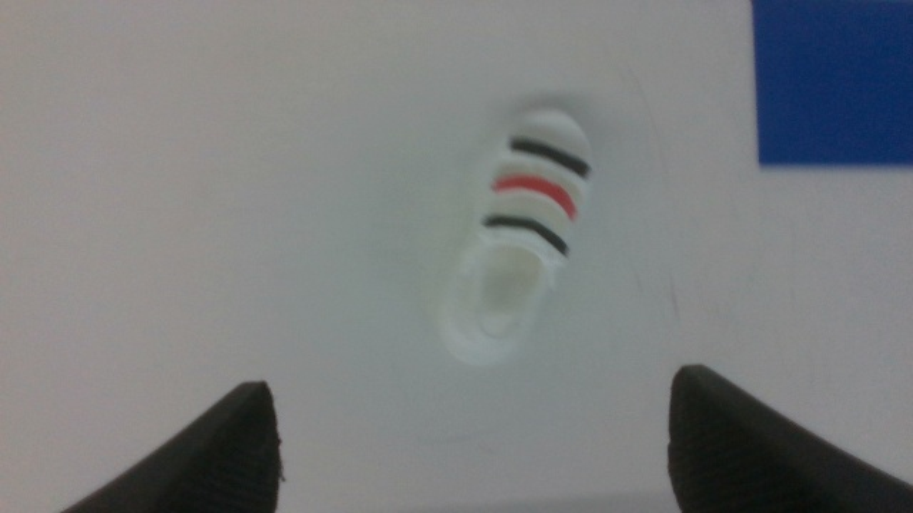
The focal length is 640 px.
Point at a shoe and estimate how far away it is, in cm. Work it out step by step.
Location: (515, 234)
Opposite edges: (476, 363), (559, 111)
Apparent span = √((559 - 476)² + (363 - 111)²) = 265 px
Real span ≈ 13.3 cm
Depth = focal length × real span / apparent span = 640 × 13.3 / 265 = 32.1 cm
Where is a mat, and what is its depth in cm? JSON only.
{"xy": [836, 79], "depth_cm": 34.0}
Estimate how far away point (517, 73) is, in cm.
32.6
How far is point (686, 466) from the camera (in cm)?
11.1
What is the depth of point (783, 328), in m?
0.333
